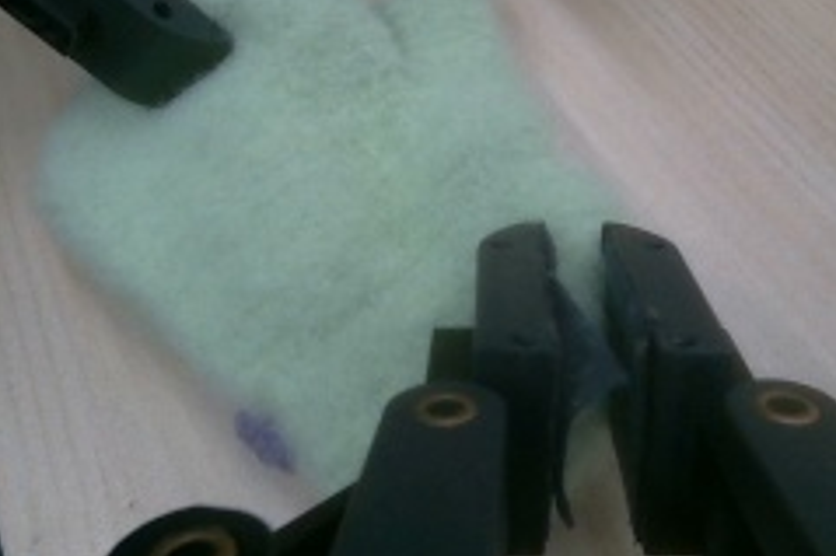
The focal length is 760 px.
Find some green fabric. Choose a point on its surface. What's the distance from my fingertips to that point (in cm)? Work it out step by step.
Where the fingertips would meet: pixel (558, 278), depth ≈ 11.2 cm
Green fabric: pixel (274, 208), depth ≈ 10.6 cm
Ahead = object depth - fingertip depth = 10.6 - 11.2 = -0.6 cm
Right of the fingertips ≈ -4.0 cm
Down from the fingertips ≈ -1.0 cm
Total distance = √(ahead² + right² + down²) = √((-0.6)² + (-4.0)² + (-1.0)²) = 4.2 cm
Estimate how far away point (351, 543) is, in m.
0.05
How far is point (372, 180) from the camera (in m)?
0.10
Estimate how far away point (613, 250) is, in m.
0.09
